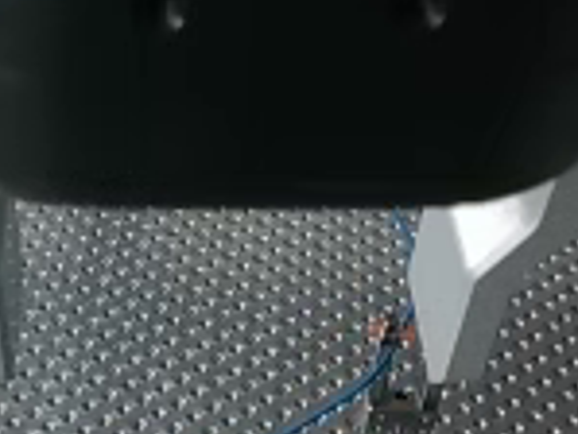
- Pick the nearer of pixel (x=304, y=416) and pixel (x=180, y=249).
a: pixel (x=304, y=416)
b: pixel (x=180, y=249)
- a
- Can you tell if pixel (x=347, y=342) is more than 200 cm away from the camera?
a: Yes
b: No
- b
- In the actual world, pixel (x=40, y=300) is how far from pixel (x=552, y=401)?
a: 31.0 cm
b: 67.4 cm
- a
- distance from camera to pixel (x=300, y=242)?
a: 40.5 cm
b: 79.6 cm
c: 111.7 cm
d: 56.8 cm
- b
